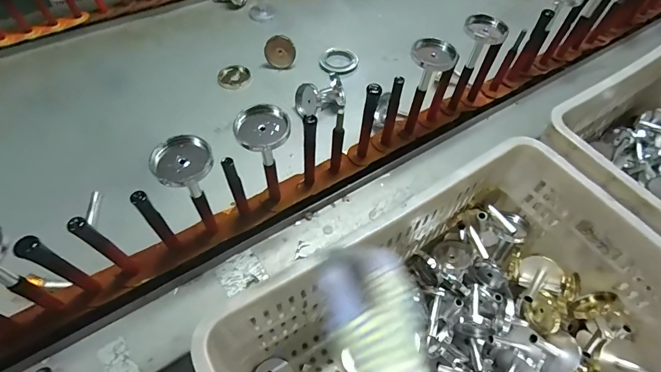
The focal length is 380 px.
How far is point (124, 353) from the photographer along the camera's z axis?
0.472m

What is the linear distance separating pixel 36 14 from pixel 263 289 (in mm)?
895

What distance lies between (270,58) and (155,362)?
0.589 m

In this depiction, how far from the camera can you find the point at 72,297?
48.7 centimetres

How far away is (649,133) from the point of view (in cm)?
84.3

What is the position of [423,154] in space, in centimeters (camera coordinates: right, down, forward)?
(16.3, -5.5, 66.2)

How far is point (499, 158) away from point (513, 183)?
80mm

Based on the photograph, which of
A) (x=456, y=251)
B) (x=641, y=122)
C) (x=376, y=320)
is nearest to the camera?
(x=376, y=320)

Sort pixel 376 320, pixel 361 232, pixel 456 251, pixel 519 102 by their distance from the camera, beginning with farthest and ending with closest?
pixel 519 102 → pixel 456 251 → pixel 361 232 → pixel 376 320

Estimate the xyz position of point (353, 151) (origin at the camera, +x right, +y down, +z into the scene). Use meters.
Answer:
(0.039, -0.059, 0.644)

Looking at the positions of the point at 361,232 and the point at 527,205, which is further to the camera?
the point at 527,205

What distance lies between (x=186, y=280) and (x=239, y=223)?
0.344 ft

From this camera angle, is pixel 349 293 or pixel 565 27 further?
pixel 565 27

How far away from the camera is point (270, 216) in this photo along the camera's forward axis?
0.570 m

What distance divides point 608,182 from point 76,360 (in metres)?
0.745

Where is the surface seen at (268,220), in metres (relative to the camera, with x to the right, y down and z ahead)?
(-0.092, 0.052, 0.568)

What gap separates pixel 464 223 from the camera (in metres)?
0.611

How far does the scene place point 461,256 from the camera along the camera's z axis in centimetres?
65.5

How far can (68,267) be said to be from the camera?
1.449 feet

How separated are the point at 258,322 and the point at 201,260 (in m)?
0.138

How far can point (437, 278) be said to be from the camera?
60.6 cm

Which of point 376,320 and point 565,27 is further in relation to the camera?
point 565,27

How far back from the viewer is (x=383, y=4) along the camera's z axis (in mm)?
1055
